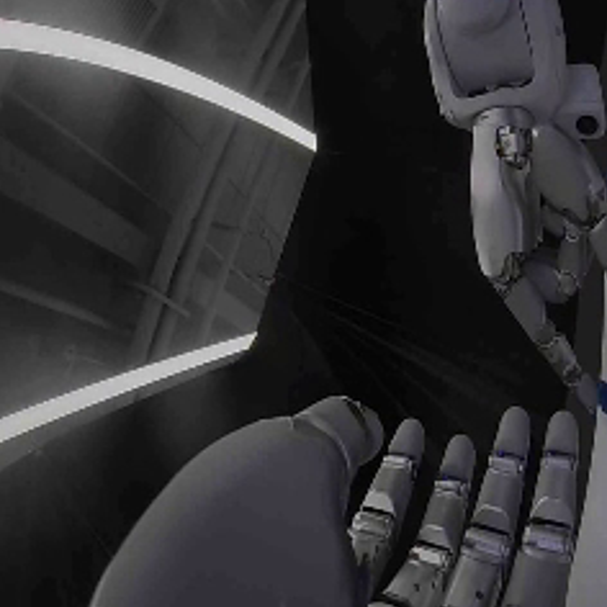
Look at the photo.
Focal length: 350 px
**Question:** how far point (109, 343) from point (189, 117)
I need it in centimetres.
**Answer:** 131.4cm.

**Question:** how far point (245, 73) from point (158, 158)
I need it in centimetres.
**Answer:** 84.2cm.

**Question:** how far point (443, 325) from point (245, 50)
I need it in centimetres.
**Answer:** 220.3cm.

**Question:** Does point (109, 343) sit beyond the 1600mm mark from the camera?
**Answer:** Yep.

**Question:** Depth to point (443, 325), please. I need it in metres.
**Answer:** 1.106m.

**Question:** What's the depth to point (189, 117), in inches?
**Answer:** 89.3in.

